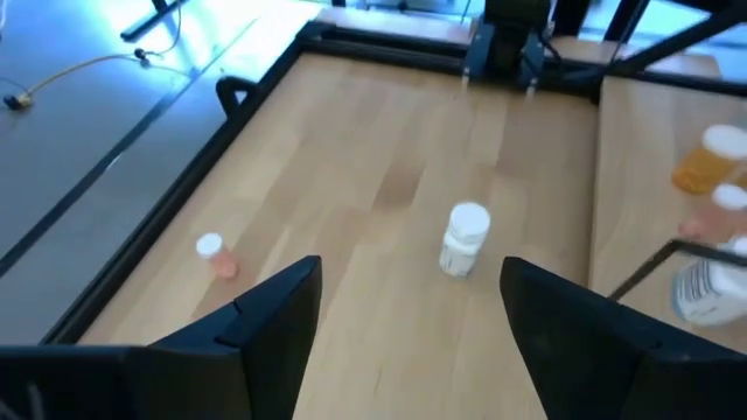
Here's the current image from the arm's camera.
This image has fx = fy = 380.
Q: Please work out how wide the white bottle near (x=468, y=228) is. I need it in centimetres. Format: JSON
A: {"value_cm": 3.9}
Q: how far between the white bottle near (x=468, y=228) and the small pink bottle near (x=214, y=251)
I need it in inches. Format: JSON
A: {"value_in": 10.1}
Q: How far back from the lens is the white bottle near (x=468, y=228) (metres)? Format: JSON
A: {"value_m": 0.365}
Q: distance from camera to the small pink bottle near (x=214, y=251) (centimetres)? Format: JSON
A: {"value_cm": 38.7}
